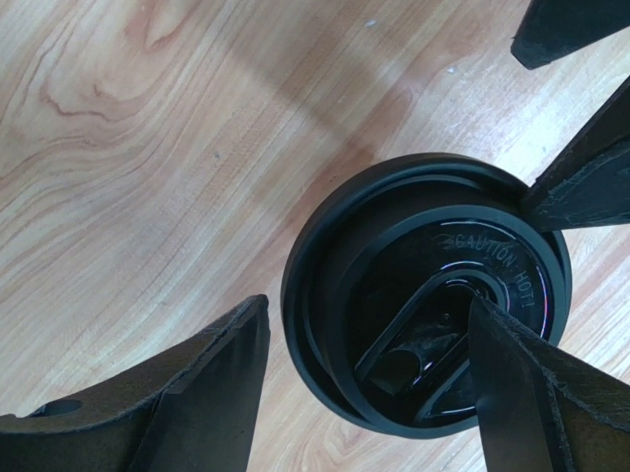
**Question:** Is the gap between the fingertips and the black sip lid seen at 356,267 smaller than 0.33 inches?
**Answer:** No

